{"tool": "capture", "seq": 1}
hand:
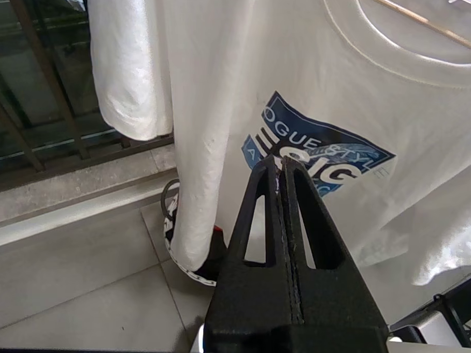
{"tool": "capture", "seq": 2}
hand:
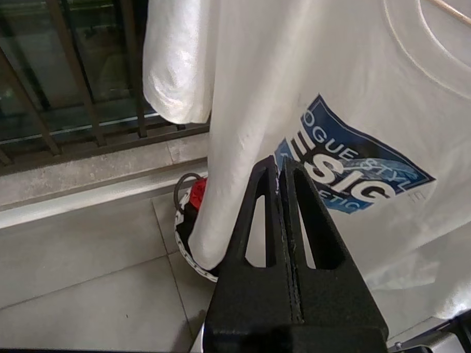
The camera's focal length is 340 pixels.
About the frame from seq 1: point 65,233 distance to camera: 105.8 cm.
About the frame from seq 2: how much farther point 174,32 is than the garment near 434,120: 4.2 cm.
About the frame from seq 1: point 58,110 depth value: 85.8 cm.
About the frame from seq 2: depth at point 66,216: 103.8 cm.
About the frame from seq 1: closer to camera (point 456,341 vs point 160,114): Point 160,114.
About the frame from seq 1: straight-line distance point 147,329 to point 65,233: 39.3 cm.
